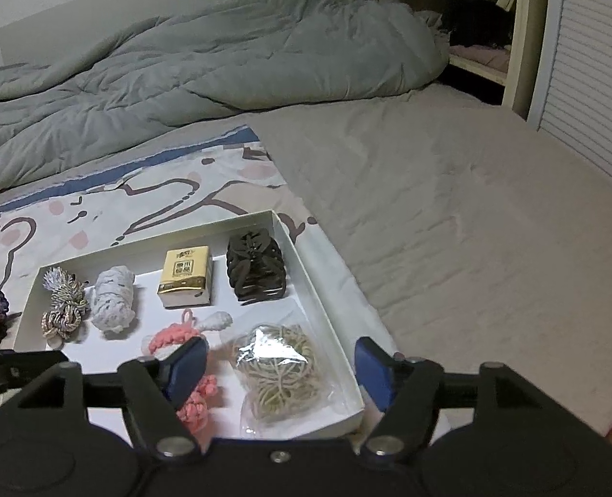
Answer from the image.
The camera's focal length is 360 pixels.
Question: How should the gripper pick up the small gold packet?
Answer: Grip its sides gently, without crushing it

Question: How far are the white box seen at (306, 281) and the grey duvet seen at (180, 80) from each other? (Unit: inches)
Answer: 26.5 in

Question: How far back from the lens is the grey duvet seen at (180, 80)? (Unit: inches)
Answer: 29.9 in

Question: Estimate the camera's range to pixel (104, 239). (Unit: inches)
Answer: 18.6 in

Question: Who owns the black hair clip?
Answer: I can't tell from the photo who owns it.

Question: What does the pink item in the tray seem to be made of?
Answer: Soft yarn or cord

